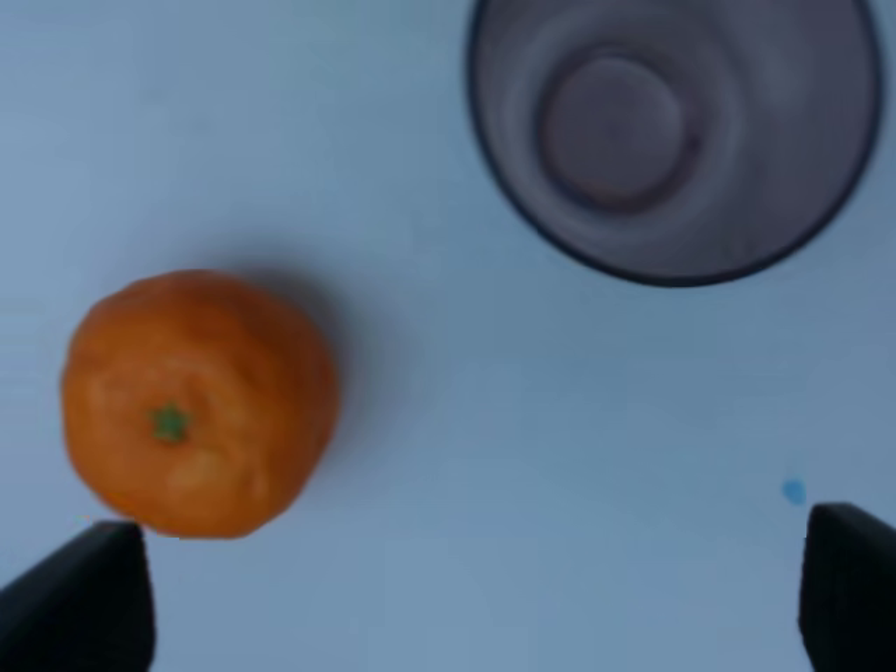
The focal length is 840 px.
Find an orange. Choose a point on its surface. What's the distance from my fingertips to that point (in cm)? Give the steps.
Where the fingertips would meet: pixel (479, 558), depth: about 12.0 cm
Orange: pixel (198, 403), depth: about 20.9 cm
Forward = object depth - fingertip depth = 20.9 - 12.0 = 8.9 cm
Right of the fingertips: about -6.6 cm
Down from the fingertips: about -1.5 cm
Distance = sqrt(forward^2 + right^2 + down^2) = sqrt(8.9^2 + (-6.6)^2 + (-1.5)^2) = 11.2 cm
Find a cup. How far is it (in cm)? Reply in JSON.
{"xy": [679, 133], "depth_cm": 23.9}
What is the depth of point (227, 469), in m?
0.211
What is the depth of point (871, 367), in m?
0.247
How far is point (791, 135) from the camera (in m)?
0.238
